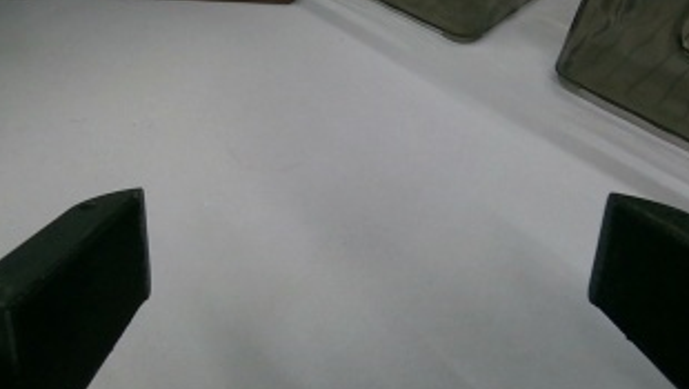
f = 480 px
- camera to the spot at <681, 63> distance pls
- The camera is separated from the spot at <681, 63> by 16.2cm.
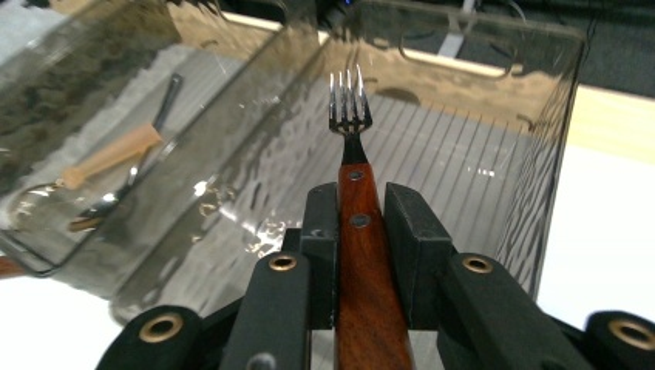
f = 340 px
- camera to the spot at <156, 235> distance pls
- The camera is separated from the spot at <156, 235> by 20.2cm.
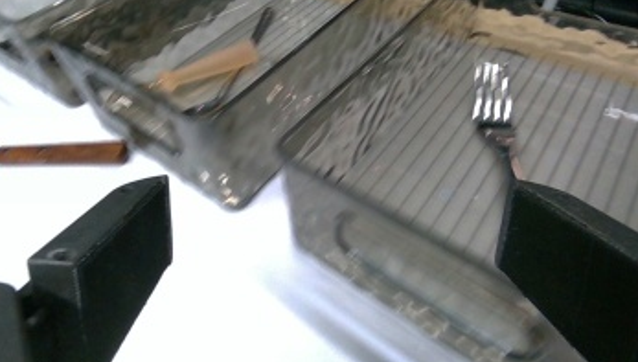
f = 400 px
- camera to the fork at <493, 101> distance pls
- The camera is separated from the fork at <493, 101> by 28.7cm.
